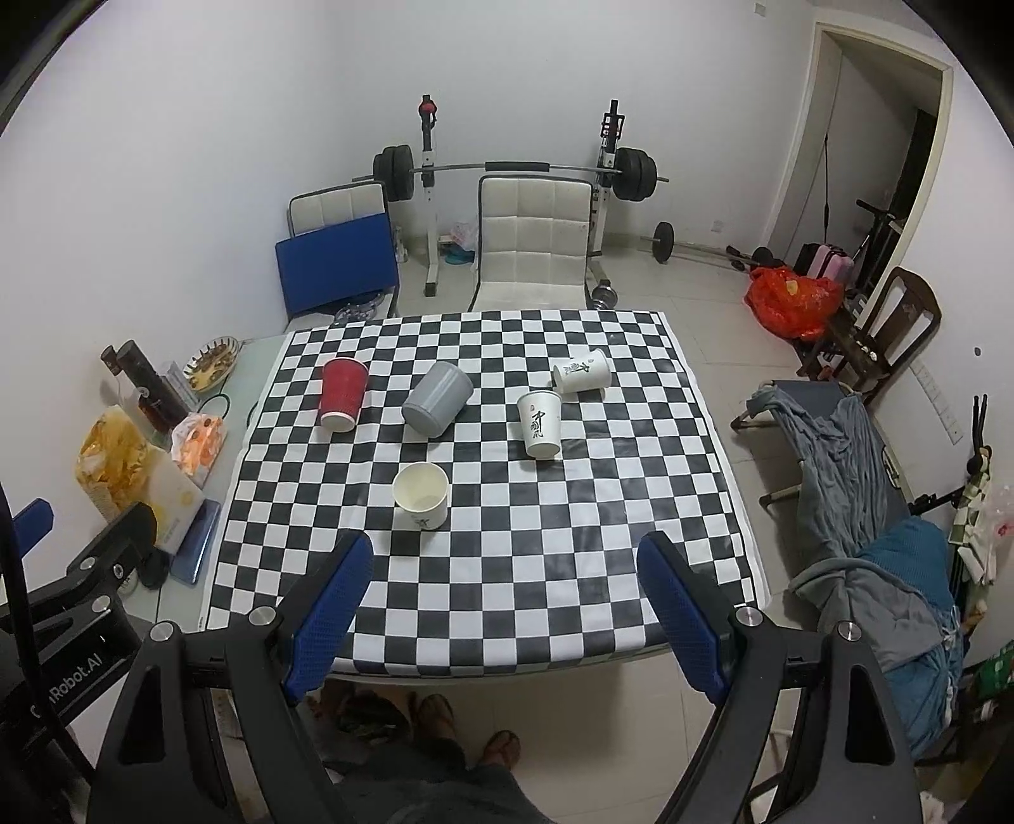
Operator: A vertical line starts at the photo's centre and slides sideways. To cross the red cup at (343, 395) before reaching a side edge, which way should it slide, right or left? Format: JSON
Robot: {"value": "left"}
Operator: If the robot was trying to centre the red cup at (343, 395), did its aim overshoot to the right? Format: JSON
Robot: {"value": "yes"}
